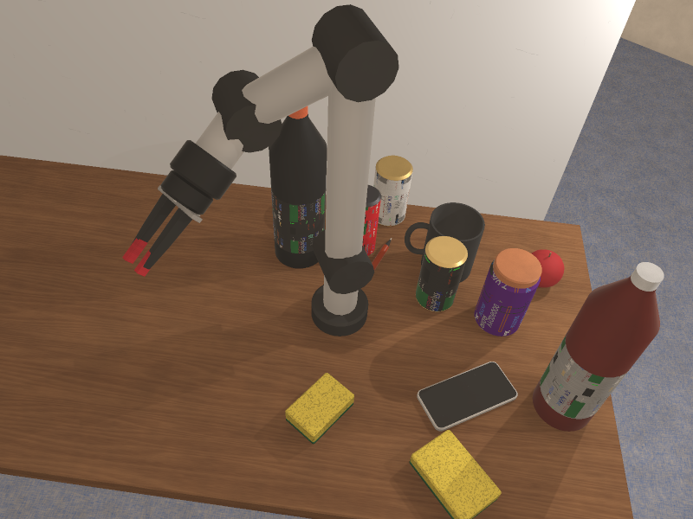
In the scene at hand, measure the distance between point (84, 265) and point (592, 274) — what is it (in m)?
1.511

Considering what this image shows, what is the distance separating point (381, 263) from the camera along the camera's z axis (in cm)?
107.6

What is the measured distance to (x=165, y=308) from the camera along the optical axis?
99.0 cm

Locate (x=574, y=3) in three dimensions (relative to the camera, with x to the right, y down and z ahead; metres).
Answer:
(0.403, -0.454, 1.070)

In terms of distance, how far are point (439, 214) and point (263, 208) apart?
0.339m

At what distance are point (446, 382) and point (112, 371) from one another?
19.83 inches

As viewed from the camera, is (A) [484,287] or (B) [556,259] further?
(B) [556,259]

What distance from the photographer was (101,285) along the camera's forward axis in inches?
39.95

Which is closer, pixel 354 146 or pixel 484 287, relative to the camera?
pixel 354 146

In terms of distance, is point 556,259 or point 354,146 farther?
point 556,259

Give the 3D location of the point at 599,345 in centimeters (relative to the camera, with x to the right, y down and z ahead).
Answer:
(30.4, 10.4, 73.0)

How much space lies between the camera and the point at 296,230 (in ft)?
3.235

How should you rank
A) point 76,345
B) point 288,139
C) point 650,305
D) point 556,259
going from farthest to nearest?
point 556,259 → point 76,345 → point 288,139 → point 650,305

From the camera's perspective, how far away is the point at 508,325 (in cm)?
95.6

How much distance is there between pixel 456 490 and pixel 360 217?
1.246 feet

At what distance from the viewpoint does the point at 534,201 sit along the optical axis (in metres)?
1.426

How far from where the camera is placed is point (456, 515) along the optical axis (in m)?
0.775

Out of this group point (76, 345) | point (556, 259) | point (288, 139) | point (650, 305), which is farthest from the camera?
point (556, 259)

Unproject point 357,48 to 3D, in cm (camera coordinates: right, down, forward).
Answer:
(1.1, -20.7, 59.2)

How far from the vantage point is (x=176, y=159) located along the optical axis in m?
0.730

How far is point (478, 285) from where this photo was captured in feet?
3.459

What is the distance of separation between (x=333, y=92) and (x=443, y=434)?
48.7 centimetres

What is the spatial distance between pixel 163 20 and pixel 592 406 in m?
1.037
